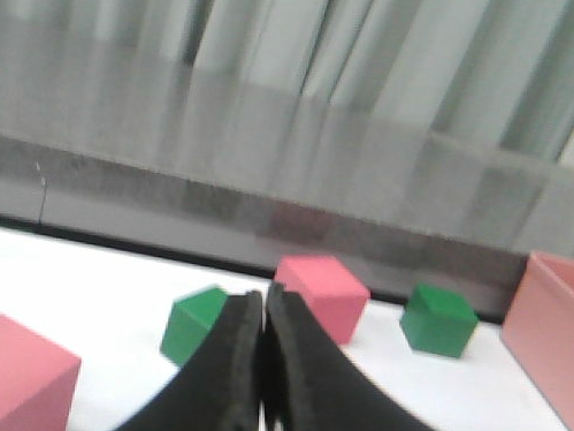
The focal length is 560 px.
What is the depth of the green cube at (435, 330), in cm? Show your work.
Actual size ~ 6.2 cm
Endpoints: (427, 351), (450, 292)
Apparent size = sqrt((450 - 427)**2 + (351 - 292)**2) = 63 px
Depth = focal length * actual size / apparent size = 560 * 6.2 / 63 = 55.1 cm
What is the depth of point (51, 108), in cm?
59.3
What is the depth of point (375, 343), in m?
0.530
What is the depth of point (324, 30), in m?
1.121
